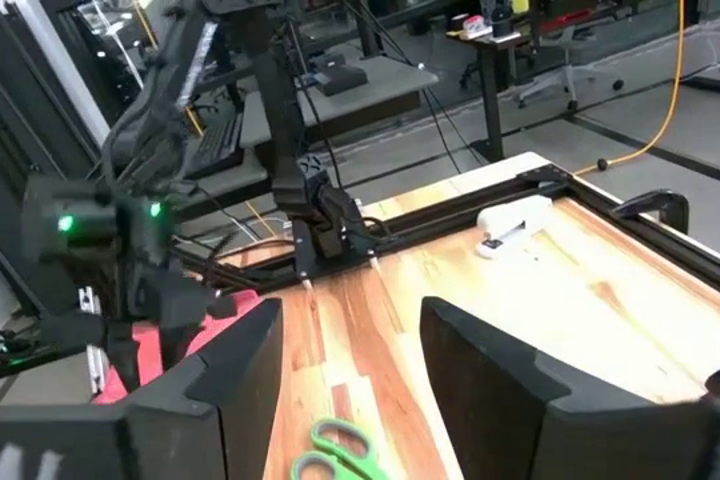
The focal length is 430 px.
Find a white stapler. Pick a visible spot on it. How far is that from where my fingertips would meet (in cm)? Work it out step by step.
Where the fingertips would meet: pixel (357, 313), depth ≈ 10.9 cm
White stapler: pixel (511, 222), depth ≈ 59.3 cm
Ahead = object depth − fingertip depth = 59.3 − 10.9 = 48.4 cm
Right of the fingertips ≈ 25.9 cm
Down from the fingertips ≈ -4.3 cm
Straight-line distance = √(ahead² + right² + down²) = √(48.4² + 25.9² + (-4.3)²) = 55.1 cm
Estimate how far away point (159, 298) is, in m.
0.378
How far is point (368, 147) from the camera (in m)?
3.666
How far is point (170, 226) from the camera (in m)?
0.392
